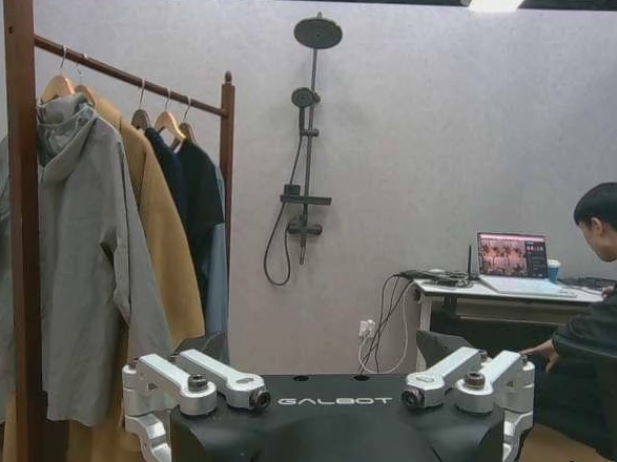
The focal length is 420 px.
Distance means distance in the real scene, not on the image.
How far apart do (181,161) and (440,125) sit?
1.63 metres

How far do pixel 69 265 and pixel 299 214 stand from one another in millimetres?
1589

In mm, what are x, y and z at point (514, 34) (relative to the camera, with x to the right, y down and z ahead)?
(1097, -1050, 2240)

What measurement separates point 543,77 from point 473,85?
0.37 m

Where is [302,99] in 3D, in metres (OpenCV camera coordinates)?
(-0.033, -0.668, 2.116)

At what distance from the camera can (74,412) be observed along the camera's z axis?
799 mm

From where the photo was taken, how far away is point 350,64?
228.4cm

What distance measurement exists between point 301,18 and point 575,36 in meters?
1.46

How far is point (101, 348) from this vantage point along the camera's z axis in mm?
795

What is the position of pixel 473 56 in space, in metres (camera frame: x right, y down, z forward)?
(0.886, -0.941, 2.256)

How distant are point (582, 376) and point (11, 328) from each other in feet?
5.43

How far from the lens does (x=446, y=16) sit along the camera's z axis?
88.05 inches

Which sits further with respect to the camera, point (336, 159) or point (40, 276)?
point (336, 159)

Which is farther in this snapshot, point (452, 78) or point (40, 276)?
point (452, 78)

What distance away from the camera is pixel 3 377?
86.0cm

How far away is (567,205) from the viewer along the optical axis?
7.505 ft

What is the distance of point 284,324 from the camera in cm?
239.4

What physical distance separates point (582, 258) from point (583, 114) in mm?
783

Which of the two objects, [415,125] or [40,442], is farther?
[415,125]

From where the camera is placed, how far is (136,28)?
2.32 meters

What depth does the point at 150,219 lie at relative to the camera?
2.946 feet
